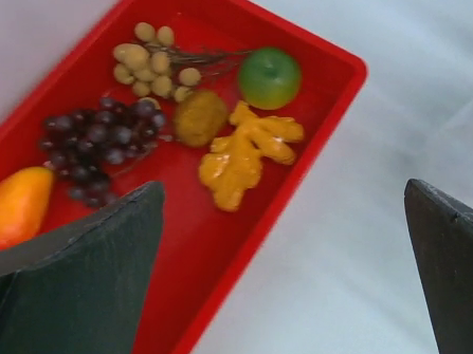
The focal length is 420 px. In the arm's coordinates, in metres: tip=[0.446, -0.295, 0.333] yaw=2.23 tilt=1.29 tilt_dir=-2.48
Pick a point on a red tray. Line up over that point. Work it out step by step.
Red tray: at (208, 244)
Where the gripper would land: (290, 272)
Error right in the picture ≈ -0.088 m
Error up in the picture ≈ 0.029 m
Picture right, in the arm's axes = (cos(yaw), sin(yaw)) = (cos(2.23), sin(2.23)) = (-0.612, 0.790)
Picture up, in the arm's axes = (-sin(yaw), cos(yaw)) = (-0.790, -0.612)
Move = error right × picture right + error up × picture up = -0.088 × (-0.612, 0.790) + 0.029 × (-0.790, -0.612) = (0.031, -0.087) m
Goal = tip + move = (0.446, -0.295) + (0.031, -0.087) = (0.477, -0.382) m
Length of the move = √(0.031² + (-0.087)²) = 0.092 m
Lined up to begin with (within 0.02 m)? 0.092 ≥ 0.02, so no
